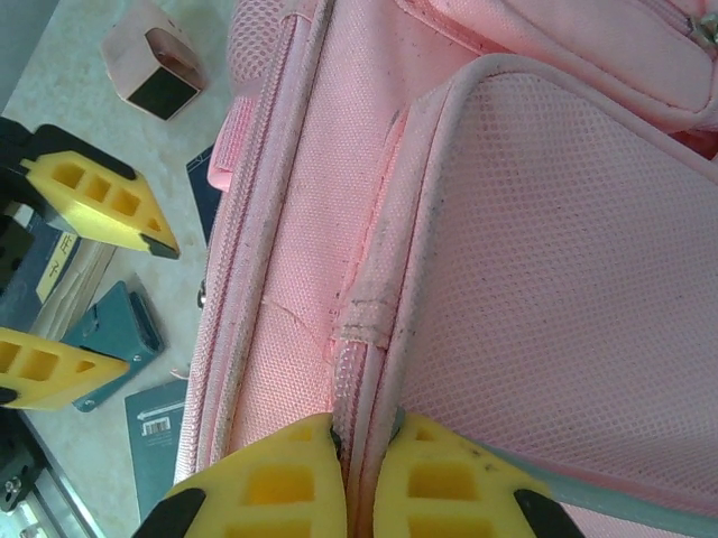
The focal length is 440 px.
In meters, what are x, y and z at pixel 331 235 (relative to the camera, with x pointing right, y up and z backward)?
(-0.006, 0.009, -0.101)

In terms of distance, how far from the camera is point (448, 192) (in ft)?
0.289

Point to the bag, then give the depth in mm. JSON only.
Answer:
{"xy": [539, 247], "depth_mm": 100}

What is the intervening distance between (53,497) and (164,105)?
1.278ft

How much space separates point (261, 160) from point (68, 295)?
41.3 cm

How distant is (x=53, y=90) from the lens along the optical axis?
1.660ft

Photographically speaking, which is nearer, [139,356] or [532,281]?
[532,281]

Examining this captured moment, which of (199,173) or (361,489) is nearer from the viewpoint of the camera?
(361,489)

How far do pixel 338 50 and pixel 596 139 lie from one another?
0.220ft

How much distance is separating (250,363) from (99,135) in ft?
1.546

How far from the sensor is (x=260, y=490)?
0.070 meters

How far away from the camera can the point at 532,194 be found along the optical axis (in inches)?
3.88

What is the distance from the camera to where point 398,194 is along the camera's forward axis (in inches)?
3.37

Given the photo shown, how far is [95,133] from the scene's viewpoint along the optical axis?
466 mm

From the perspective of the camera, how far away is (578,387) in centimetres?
10.3

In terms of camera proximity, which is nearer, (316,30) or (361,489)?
(361,489)

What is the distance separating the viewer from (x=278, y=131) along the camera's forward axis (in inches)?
4.31

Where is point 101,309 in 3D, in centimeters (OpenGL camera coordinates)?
(-24.0, -3.4, -40.8)
